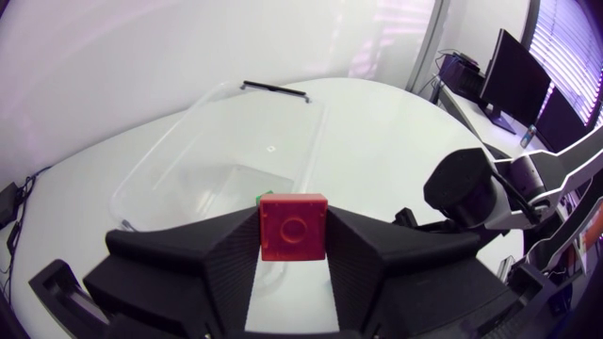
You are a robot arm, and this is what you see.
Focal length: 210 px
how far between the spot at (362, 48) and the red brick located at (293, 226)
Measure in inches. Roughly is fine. approx. 38 inches
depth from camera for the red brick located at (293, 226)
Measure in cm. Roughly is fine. approx. 10 centimeters
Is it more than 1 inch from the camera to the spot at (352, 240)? yes
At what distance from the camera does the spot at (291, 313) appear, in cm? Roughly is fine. approx. 25 centimeters
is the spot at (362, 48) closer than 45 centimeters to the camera no
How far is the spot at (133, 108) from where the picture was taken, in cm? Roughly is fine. approx. 47 centimeters
